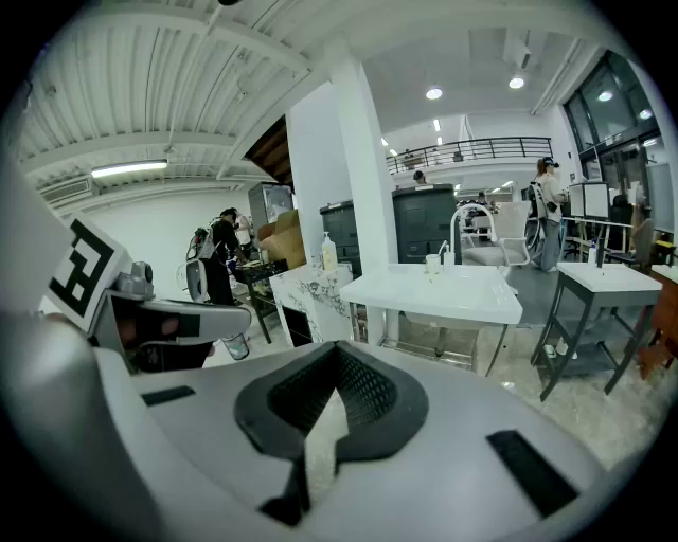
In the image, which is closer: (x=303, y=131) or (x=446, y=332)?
(x=446, y=332)

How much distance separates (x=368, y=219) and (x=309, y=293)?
61.7 cm

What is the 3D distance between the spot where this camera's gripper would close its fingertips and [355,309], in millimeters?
710

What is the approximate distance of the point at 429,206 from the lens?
42.77 inches

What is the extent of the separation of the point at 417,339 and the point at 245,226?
11.731 feet

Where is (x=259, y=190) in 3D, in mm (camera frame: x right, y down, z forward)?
(-1241, -1169, 2184)

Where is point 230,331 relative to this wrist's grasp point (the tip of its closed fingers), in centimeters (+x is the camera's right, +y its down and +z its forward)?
(-9.7, 1.0, 2.2)

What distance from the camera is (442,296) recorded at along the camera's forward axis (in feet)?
1.749

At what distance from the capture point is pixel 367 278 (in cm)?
85.1

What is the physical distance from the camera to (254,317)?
2154 millimetres

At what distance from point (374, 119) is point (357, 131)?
0.778ft

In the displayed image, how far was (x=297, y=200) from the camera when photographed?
1708mm

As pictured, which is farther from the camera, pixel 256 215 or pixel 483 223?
pixel 483 223

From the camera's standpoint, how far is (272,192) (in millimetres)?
2287

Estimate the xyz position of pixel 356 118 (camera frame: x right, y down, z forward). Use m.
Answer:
(0.118, -1.019, 0.866)

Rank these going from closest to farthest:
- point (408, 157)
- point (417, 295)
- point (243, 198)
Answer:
point (417, 295), point (243, 198), point (408, 157)

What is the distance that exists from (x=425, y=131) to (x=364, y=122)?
589.9cm

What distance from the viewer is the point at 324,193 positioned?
6.372 feet

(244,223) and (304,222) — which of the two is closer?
(304,222)

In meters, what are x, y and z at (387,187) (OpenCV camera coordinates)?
(0.341, -0.554, 1.048)

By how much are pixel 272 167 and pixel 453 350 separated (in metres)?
3.743

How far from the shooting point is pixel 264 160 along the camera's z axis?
2568 mm

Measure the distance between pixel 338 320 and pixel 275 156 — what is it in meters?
2.928

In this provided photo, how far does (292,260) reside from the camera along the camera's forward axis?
182.3cm

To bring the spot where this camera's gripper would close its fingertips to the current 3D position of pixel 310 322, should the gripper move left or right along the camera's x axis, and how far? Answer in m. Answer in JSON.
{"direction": "left", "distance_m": 0.175}

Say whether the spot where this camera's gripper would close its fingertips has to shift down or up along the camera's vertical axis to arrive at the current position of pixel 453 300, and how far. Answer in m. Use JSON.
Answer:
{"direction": "down", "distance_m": 0.070}

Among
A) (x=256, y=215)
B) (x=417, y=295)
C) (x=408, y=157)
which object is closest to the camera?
(x=417, y=295)
